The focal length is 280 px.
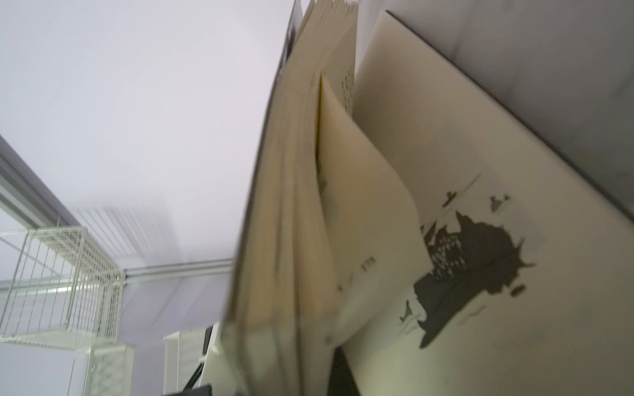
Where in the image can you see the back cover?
[483, 296]

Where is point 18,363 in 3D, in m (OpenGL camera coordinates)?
(-0.689, -0.355, -0.629)

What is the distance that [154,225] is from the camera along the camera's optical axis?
56.9 cm

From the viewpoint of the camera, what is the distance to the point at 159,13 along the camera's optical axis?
0.731 ft

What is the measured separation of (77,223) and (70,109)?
0.296 meters

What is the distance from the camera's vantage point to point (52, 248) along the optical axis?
48.0 centimetres

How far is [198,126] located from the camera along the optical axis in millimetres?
352

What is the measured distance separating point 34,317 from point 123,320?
0.641ft

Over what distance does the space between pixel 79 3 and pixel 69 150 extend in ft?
0.675

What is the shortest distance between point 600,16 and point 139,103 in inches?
14.17

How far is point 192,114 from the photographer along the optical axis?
1.088 feet

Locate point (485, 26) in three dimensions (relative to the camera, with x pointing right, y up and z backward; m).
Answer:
(0.073, 0.071, -0.125)

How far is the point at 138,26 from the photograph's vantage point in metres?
0.227

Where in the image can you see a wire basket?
(57, 283)

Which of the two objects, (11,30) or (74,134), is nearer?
(11,30)

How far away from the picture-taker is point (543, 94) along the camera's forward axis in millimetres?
107

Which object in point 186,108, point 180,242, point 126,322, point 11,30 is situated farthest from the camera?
point 126,322

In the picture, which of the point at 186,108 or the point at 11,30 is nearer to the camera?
the point at 11,30

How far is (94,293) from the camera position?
2.273 ft
